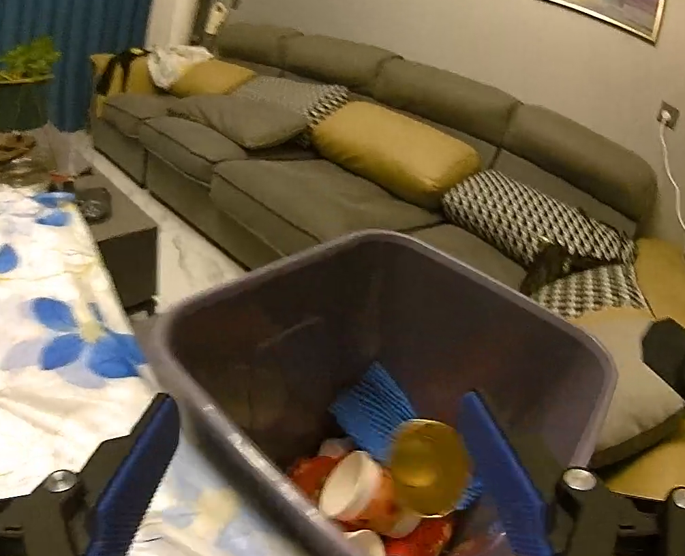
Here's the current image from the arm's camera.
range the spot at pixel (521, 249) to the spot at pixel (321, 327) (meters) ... 1.04
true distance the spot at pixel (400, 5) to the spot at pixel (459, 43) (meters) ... 0.39
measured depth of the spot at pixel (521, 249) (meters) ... 1.20
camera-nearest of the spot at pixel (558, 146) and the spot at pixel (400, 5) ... spot at pixel (558, 146)
